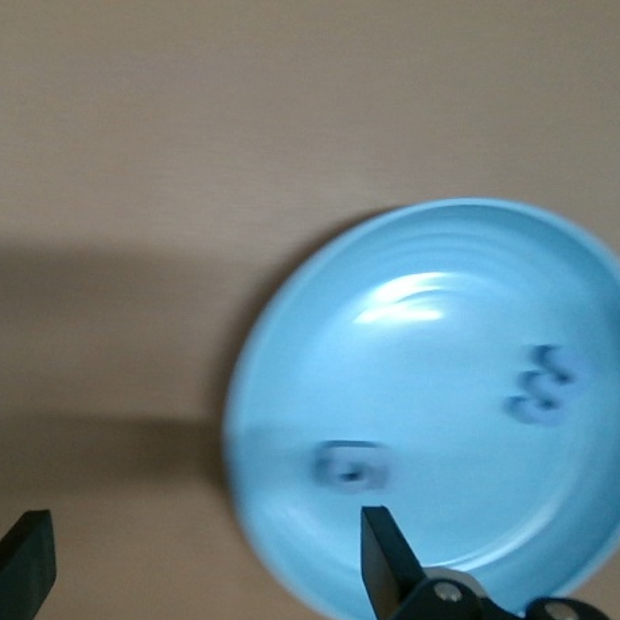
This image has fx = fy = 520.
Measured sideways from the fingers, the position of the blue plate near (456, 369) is 11.1 cm right.
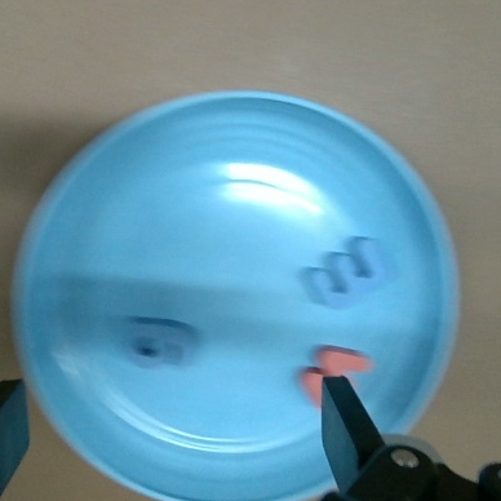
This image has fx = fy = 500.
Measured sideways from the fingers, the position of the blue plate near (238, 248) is 2.6 cm right.
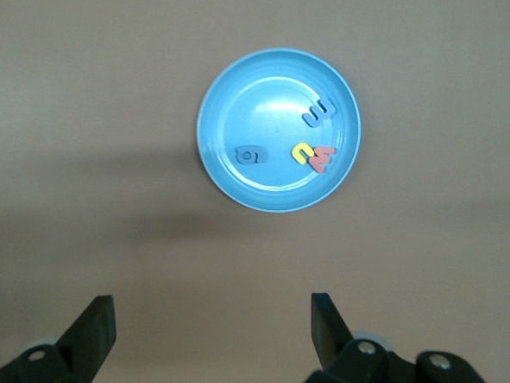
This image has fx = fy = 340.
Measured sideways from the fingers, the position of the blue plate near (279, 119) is 6.8 cm right.
